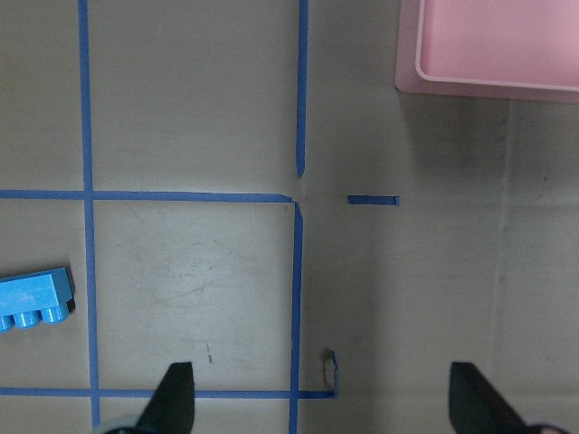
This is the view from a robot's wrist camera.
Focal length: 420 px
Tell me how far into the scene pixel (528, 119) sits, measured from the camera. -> 48.0 cm
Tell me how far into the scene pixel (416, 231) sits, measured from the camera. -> 49.1 cm
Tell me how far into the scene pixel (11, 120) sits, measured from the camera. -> 46.7 cm
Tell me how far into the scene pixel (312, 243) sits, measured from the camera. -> 49.0 cm
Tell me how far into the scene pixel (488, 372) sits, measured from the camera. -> 51.3 cm
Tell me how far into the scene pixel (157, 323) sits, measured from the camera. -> 49.7 cm
